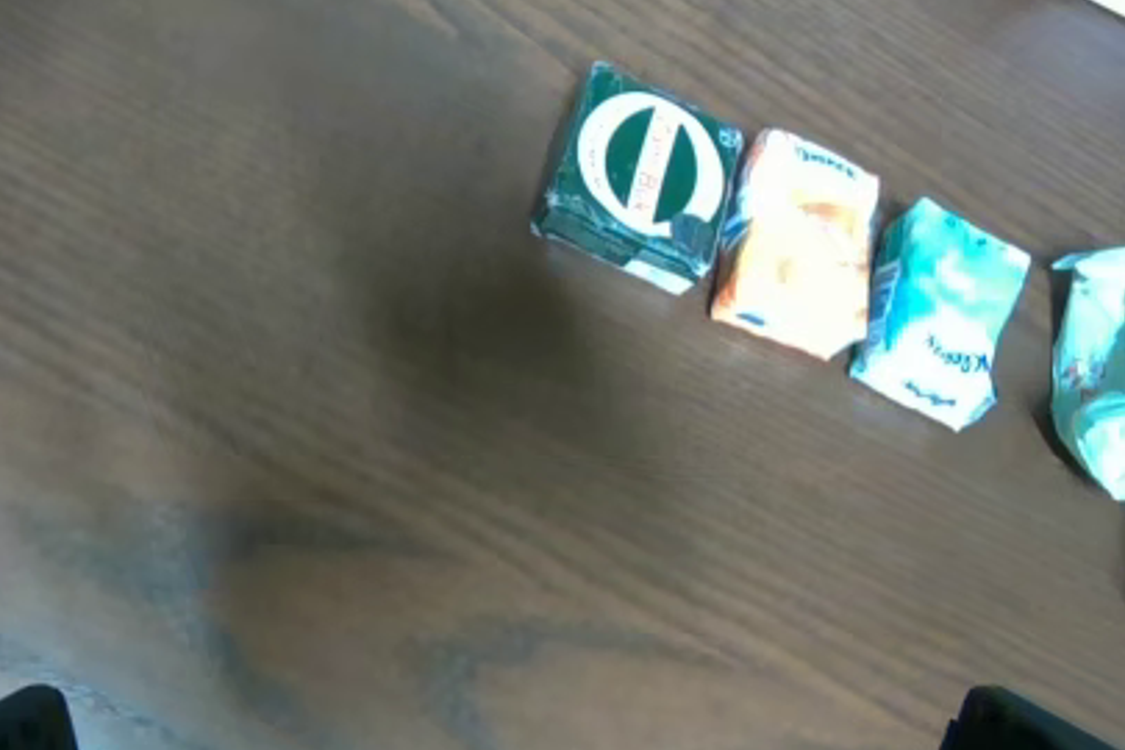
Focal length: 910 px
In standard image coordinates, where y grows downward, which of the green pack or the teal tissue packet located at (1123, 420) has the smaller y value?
the green pack
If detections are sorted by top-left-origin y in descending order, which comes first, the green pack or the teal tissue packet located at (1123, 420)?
the teal tissue packet
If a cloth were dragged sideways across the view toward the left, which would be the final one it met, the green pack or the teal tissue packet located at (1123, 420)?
the green pack
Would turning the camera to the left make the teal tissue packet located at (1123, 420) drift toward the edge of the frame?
yes
